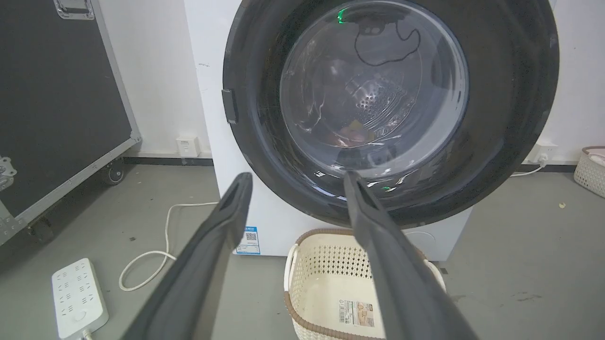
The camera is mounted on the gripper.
| point (507, 153) camera distance | 14 in |
| distance point (81, 233) to point (344, 318) | 36 in |
| nearer item, point (344, 318) vs point (154, 86) | point (344, 318) |
| farther of point (168, 89) and point (423, 85) | point (168, 89) |
| nearest pick (point (311, 231), point (81, 233)) | point (311, 231) |
| 3D distance between point (311, 231) and point (168, 89) | 35 in |
